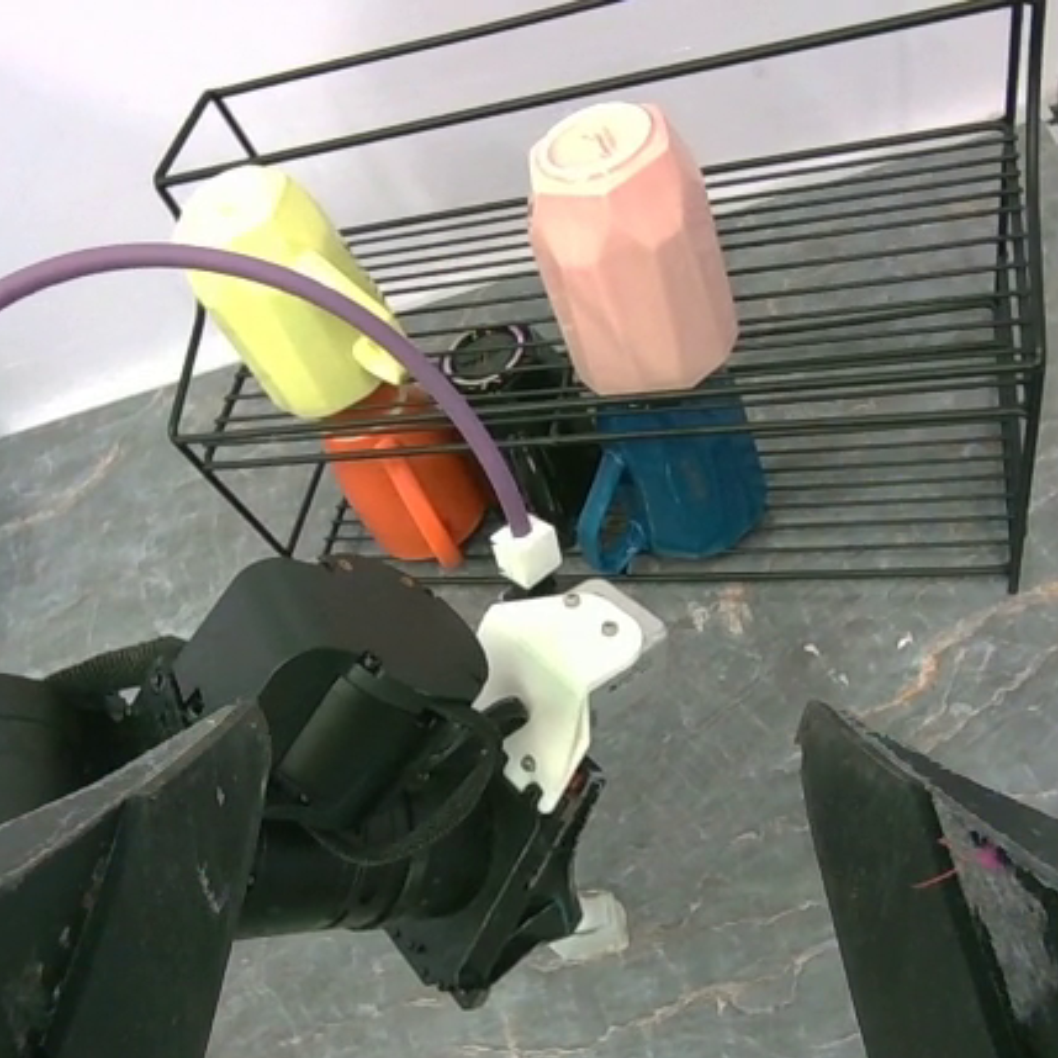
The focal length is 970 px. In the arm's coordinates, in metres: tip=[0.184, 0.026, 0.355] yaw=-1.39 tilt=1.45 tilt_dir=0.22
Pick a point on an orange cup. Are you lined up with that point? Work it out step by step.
Orange cup: pixel (405, 482)
Where the gripper would land if it went straight down: (804, 1041)
Offset right in the image: about -0.168 m
Offset up in the image: about 0.290 m
Image right, in the arm's axes = (cos(yaw), sin(yaw)) = (cos(-1.39), sin(-1.39)) = (0.180, -0.984)
Image up, in the arm's axes = (-sin(yaw), cos(yaw)) = (0.984, 0.180)
Move = offset right * image right + offset up * image up = -0.168 * (0.180, -0.984) + 0.290 * (0.984, 0.180) = (0.255, 0.218) m
New position = tip + move = (0.184, 0.026) + (0.255, 0.218) = (0.439, 0.244) m
Distance to move = sqrt(0.255^2 + 0.218^2) = 0.335 m
Lined up (within 0.02 m)? 0.335 >= 0.02, so no
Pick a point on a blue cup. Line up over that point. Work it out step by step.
Blue cup: pixel (676, 494)
Where the gripper would land if it went straight down: (804, 1041)
Offset right in the image: about -0.019 m
Offset up in the image: about 0.259 m
Image right, in the arm's axes = (cos(yaw), sin(yaw)) = (cos(-1.39), sin(-1.39)) = (0.180, -0.984)
Image up, in the arm's axes = (-sin(yaw), cos(yaw)) = (0.984, 0.180)
Move = offset right * image right + offset up * image up = -0.019 * (0.180, -0.984) + 0.259 * (0.984, 0.180) = (0.251, 0.065) m
New position = tip + move = (0.184, 0.026) + (0.251, 0.065) = (0.435, 0.091) m
Distance to move = sqrt(0.251^2 + 0.065^2) = 0.259 m
Lined up before moving (within 0.02 m)? 0.259 >= 0.02, so no
